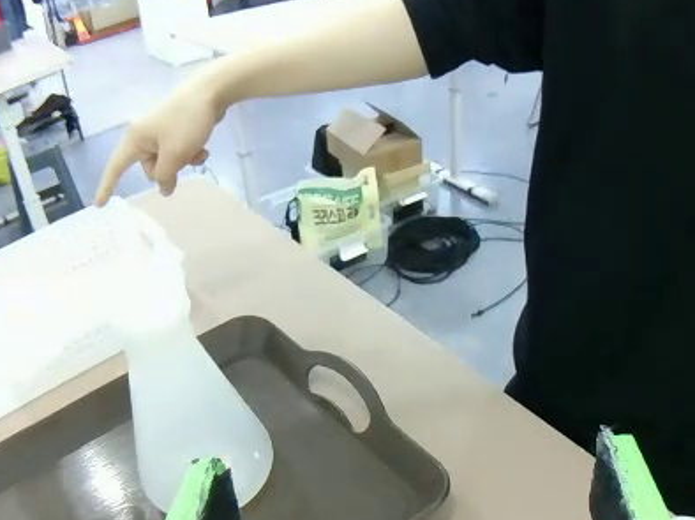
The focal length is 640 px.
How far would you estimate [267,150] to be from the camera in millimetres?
3348

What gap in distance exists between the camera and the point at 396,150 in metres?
2.270

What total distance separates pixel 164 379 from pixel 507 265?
191.4cm

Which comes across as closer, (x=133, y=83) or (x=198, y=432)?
(x=198, y=432)

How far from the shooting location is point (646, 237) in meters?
0.393

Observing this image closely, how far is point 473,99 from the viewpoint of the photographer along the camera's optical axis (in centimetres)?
362.0

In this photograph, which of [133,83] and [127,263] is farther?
[133,83]

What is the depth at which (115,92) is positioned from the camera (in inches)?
188.50

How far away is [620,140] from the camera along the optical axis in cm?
39.0

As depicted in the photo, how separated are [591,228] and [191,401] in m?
0.299

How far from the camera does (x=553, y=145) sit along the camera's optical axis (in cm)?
45.1

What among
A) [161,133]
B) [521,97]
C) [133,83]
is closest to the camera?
[161,133]

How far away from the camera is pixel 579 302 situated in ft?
1.515

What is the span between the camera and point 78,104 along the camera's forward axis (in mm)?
4644

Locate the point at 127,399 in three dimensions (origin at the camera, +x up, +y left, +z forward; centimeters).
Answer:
(-11.9, 19.6, 53.5)

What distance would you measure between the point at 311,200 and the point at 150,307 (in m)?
1.713

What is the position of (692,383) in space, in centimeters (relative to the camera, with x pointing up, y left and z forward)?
(-8.3, -24.0, 39.6)

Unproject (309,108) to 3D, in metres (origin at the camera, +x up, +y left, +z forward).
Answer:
(0.925, 0.238, 3.834)

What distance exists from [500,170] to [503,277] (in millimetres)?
835

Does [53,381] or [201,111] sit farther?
[53,381]

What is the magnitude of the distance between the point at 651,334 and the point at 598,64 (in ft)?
0.626

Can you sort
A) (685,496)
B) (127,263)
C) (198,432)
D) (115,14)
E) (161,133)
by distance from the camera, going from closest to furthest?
(198,432), (685,496), (161,133), (127,263), (115,14)

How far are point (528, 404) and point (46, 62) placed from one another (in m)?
2.103
